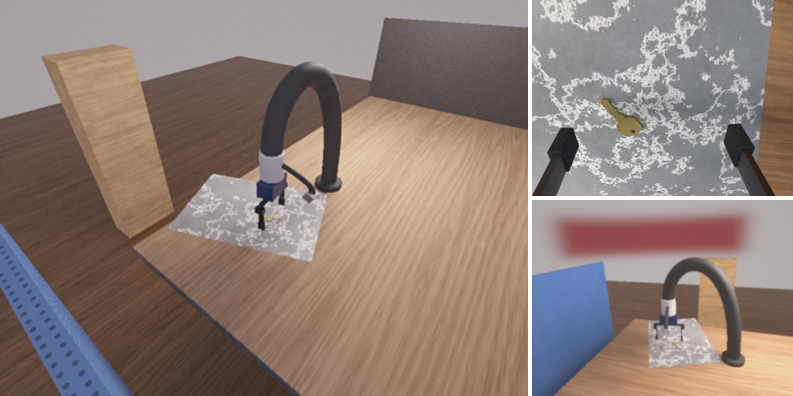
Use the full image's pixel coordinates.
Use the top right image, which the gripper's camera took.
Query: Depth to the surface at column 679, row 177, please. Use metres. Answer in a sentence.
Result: From the viewpoint of this photo, the surface at column 679, row 177 is 0.225 m away.
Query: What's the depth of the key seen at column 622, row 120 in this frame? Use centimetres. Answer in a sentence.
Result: In this image, the depth of the key seen at column 622, row 120 is roughly 17.0 cm.
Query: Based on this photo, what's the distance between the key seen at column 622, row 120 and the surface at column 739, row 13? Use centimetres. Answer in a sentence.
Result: distance from the key seen at column 622, row 120 to the surface at column 739, row 13 is roughly 12.3 cm
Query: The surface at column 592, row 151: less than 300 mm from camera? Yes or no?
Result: yes
